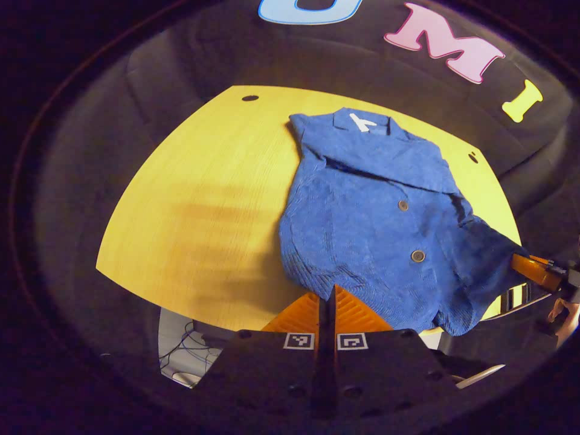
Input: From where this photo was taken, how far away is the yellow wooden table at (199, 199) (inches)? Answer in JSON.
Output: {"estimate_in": 12.6}
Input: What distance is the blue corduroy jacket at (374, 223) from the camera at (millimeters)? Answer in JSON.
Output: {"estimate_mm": 281}
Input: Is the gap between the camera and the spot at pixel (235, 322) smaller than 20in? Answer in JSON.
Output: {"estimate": true}
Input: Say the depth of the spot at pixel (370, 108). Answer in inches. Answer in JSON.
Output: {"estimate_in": 19.6}
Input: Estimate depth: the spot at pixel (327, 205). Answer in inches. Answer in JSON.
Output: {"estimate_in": 11.6}
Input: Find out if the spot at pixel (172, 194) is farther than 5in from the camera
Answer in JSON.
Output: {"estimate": true}
